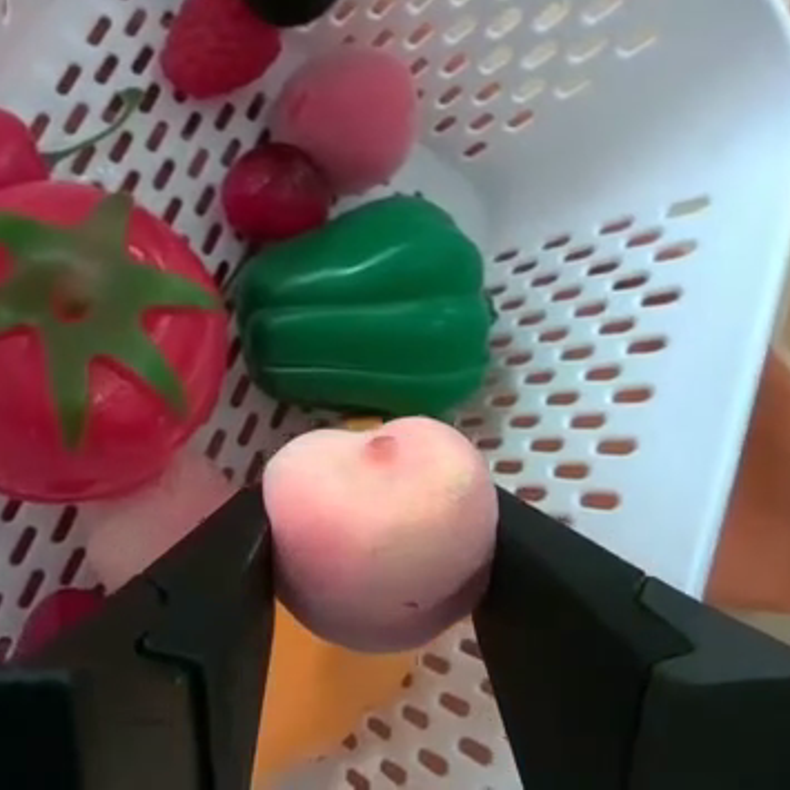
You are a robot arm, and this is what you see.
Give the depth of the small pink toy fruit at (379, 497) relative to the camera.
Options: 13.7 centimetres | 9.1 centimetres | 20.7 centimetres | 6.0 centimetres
9.1 centimetres
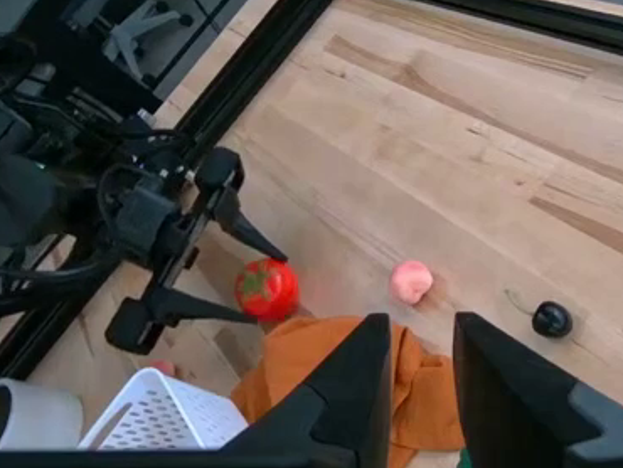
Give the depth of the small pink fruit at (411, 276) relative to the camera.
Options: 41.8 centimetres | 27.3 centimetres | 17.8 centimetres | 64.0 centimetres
41.8 centimetres
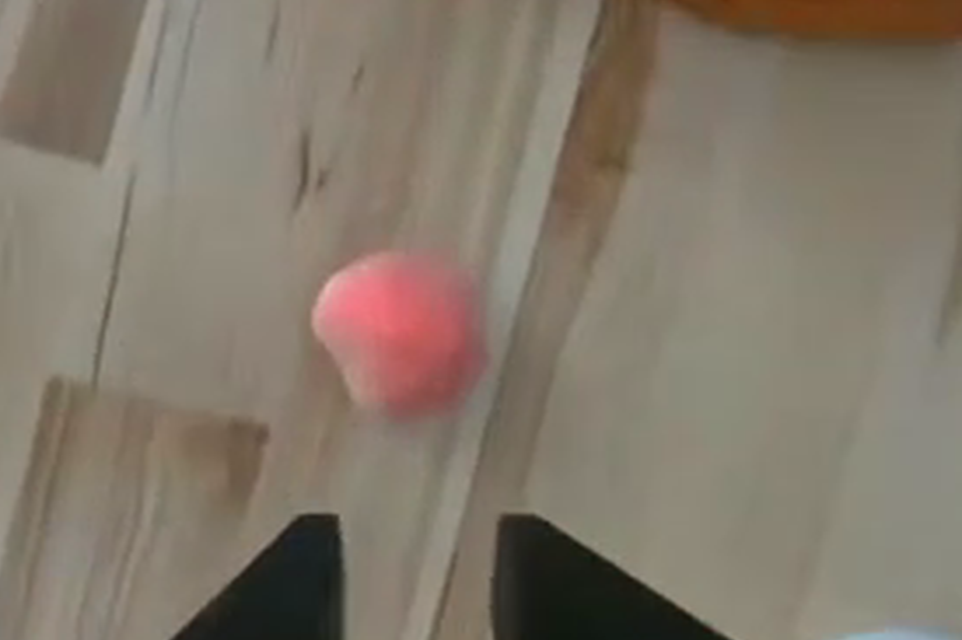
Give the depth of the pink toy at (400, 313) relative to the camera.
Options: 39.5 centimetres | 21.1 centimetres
21.1 centimetres
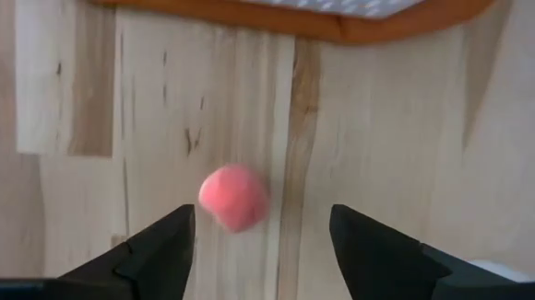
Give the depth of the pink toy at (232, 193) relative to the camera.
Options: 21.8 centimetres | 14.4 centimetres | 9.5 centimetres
14.4 centimetres
